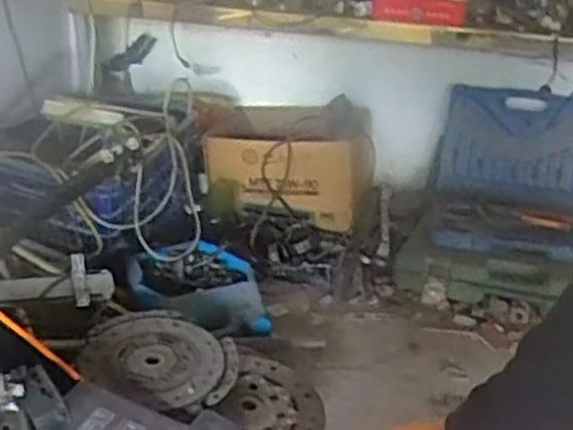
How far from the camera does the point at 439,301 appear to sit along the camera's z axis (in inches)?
61.14

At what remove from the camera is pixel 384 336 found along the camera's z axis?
1.440m

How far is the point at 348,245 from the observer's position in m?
1.731

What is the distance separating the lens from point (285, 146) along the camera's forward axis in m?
1.674

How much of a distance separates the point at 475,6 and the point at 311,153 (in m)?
0.467

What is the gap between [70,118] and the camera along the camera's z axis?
161.8cm

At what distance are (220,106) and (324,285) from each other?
527 millimetres

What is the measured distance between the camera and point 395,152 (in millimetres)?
1992

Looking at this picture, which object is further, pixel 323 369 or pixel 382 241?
pixel 382 241

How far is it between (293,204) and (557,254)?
1.930ft

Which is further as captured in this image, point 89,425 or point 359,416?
point 359,416

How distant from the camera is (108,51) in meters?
1.882

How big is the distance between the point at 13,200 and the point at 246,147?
0.571m

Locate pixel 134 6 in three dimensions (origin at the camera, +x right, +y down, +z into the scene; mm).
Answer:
(-324, -444, 1616)

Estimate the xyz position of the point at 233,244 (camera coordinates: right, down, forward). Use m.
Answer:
(-0.112, 0.063, 1.606)

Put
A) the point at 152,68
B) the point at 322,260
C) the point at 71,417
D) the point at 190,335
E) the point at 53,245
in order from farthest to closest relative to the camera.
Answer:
the point at 152,68 > the point at 322,260 > the point at 53,245 > the point at 190,335 > the point at 71,417

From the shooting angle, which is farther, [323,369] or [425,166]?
[425,166]

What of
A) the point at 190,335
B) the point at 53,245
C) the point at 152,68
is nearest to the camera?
the point at 190,335

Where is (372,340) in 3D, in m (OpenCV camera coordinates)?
(0.162, 0.236, 1.421)

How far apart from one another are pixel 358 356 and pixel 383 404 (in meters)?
0.127

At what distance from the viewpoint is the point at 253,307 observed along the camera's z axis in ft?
4.539

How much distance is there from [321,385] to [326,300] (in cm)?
30.2

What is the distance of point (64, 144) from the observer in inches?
63.44
